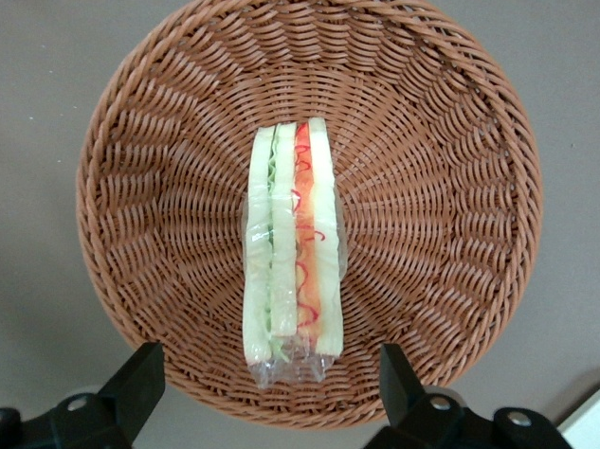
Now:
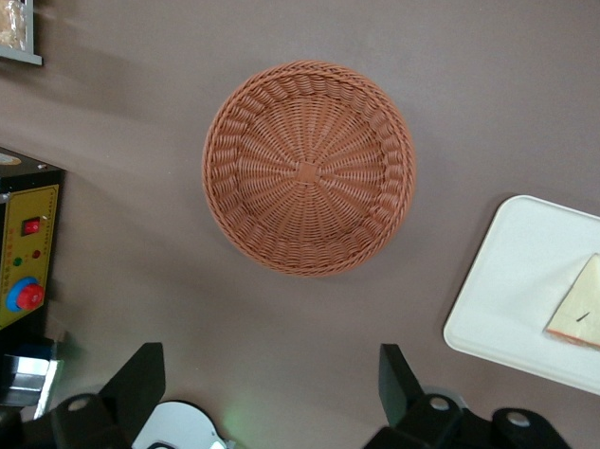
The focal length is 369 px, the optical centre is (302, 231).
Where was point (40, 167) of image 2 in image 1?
out of view
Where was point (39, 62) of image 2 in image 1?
out of view
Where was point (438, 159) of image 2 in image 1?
[537, 276]
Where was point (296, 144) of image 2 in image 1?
hidden
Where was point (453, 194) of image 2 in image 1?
[536, 342]
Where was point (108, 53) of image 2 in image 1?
out of view
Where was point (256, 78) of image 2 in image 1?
out of view
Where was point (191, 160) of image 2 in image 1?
[85, 110]
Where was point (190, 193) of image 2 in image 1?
[60, 172]
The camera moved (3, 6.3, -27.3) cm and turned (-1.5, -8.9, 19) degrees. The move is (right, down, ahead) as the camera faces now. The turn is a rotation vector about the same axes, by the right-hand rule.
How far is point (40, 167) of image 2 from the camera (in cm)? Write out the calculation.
Match in image 1: out of view, so can't triangulate
Estimated depth ≈ 55.6 cm
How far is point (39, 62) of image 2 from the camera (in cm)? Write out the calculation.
Match in image 1: out of view, so can't triangulate
Estimated depth ≈ 54.4 cm
